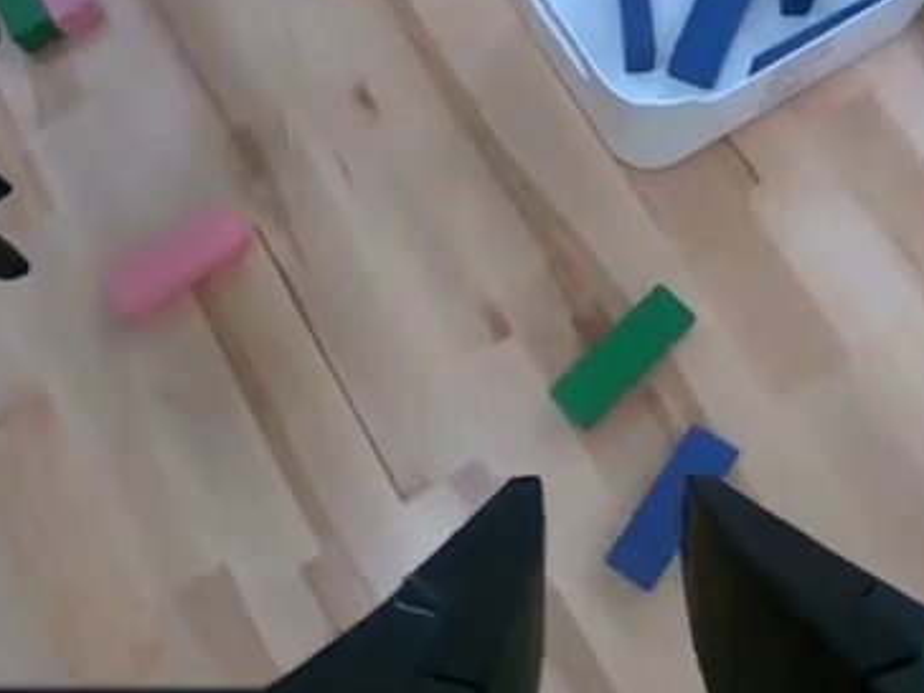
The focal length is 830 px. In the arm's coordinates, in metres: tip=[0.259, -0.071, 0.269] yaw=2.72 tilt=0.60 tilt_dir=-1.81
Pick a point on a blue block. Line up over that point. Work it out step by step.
Blue block: pixel (648, 559)
Where the gripper would land: (647, 554)
Error right in the image ≈ 0.001 m
Error up in the image ≈ -0.002 m
Image right, in the arm's axes = (cos(yaw), sin(yaw)) = (cos(2.72), sin(2.72)) = (-0.912, 0.409)
Image up, in the arm's axes = (-sin(yaw), cos(yaw)) = (-0.409, -0.912)
Move = error right × image right + error up × image up = 0.001 × (-0.912, 0.409) + (-0.002) × (-0.409, -0.912) = (0.000, 0.002) m
New position = tip + move = (0.259, -0.071) + (0.000, 0.002) = (0.259, -0.069) m
Distance to move = √(0.000² + 0.002²) = 0.002 m
Lined up before the move (within 0.02 m)? 0.002 < 0.02, so yes
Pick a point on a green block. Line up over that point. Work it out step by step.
Green block: pixel (661, 318)
Where the gripper would land: (647, 554)
Error right in the image ≈ 0.009 m
Error up in the image ≈ 0.108 m
Image right, in the arm's axes = (cos(yaw), sin(yaw)) = (cos(2.72), sin(2.72)) = (-0.912, 0.409)
Image up, in the arm's axes = (-sin(yaw), cos(yaw)) = (-0.409, -0.912)
Move = error right × image right + error up × image up = 0.009 × (-0.912, 0.409) + 0.108 × (-0.409, -0.912) = (-0.052, -0.095) m
New position = tip + move = (0.259, -0.071) + (-0.052, -0.095) = (0.207, -0.166) m
Distance to move = √((-0.052)² + (-0.095)²) = 0.108 m
Lined up before the move (within 0.02 m)? 0.108 ≥ 0.02, so no
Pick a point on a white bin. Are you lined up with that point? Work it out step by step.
White bin: pixel (661, 118)
Where the gripper would land: (647, 554)
Error right in the image ≈ 0.011 m
Error up in the image ≈ 0.183 m
Image right, in the arm's axes = (cos(yaw), sin(yaw)) = (cos(2.72), sin(2.72)) = (-0.912, 0.409)
Image up, in the arm's axes = (-sin(yaw), cos(yaw)) = (-0.409, -0.912)
Move = error right × image right + error up × image up = 0.011 × (-0.912, 0.409) + 0.183 × (-0.409, -0.912) = (-0.085, -0.162) m
New position = tip + move = (0.259, -0.071) + (-0.085, -0.162) = (0.174, -0.233) m
Distance to move = √((-0.085)² + (-0.162)²) = 0.183 m
Lined up (within 0.02 m)? 0.183 ≥ 0.02, so no
